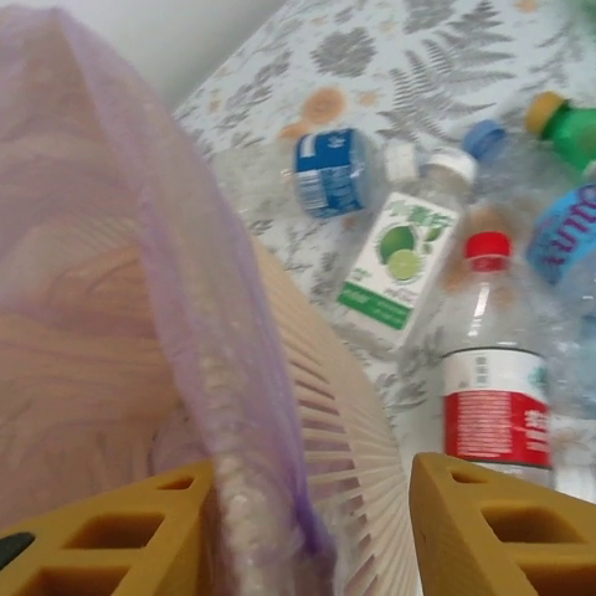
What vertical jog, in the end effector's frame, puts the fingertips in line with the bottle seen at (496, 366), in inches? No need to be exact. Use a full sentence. The gripper's vertical error to the bottle seen at (496, 366), expressed in its own frame, is 3 in down.
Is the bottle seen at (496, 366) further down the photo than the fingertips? No.
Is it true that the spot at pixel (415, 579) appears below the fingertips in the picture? Yes.
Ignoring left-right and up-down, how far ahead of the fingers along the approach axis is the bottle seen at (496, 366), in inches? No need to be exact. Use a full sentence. The forward distance from the fingertips along the approach axis to the bottle seen at (496, 366) is 7 in.
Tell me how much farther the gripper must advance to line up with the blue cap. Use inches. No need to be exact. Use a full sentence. Along the gripper's pointing direction, the blue cap lies ahead of the fingertips by 12 in.
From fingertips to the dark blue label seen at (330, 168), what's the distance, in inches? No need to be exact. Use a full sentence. Distance from the claw tips to the dark blue label seen at (330, 168) is estimated at 12 in.
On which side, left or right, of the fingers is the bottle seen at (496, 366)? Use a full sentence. In the photo, the bottle seen at (496, 366) is found to the right of the gripper.
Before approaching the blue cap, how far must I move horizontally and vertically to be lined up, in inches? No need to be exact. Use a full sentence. Relative to where the gripper currently aims, the blue cap lies 5 in right and 1 in up.
